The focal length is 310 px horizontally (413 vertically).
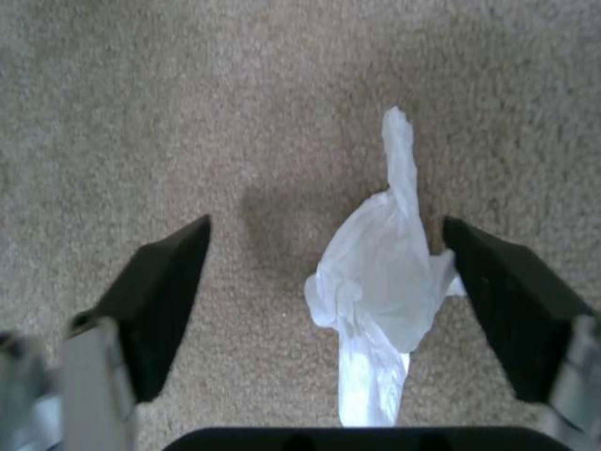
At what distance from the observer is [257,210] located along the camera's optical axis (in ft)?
0.501

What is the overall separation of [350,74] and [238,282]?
0.092 meters

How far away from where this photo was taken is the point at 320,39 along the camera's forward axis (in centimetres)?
14.4

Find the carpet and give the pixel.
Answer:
(157,93)

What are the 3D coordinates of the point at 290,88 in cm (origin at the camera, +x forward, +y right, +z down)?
(14.8, -0.5, -5.0)

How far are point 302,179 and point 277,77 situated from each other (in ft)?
0.127

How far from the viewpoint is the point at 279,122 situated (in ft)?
0.492

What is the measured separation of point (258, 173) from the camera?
153 mm

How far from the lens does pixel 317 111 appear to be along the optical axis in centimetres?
14.7

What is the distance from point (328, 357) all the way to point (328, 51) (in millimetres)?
110

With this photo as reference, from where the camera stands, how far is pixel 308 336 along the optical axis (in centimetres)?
14.8

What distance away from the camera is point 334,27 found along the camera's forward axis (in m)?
0.143

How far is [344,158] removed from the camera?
145 millimetres

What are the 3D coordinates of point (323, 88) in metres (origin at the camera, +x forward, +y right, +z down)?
(0.146, 0.011, -0.049)
